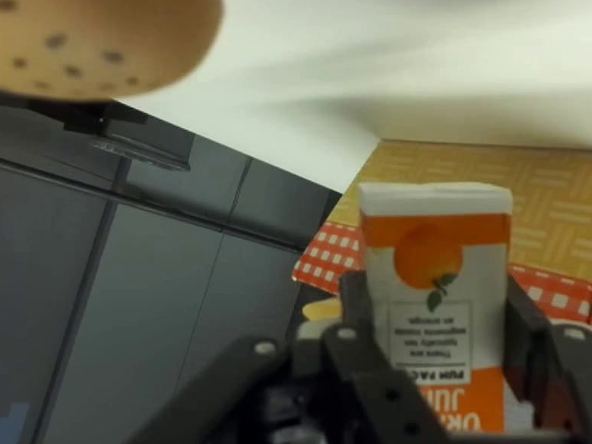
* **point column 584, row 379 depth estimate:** 9.8 centimetres
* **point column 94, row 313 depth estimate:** 254.6 centimetres
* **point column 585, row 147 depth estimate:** 23.9 centimetres
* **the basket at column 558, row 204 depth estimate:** 24.0 centimetres
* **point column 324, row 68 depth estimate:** 24.3 centimetres
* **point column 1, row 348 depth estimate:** 238.5 centimetres
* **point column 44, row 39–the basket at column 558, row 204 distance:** 22.2 centimetres
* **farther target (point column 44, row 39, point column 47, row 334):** Point column 47, row 334
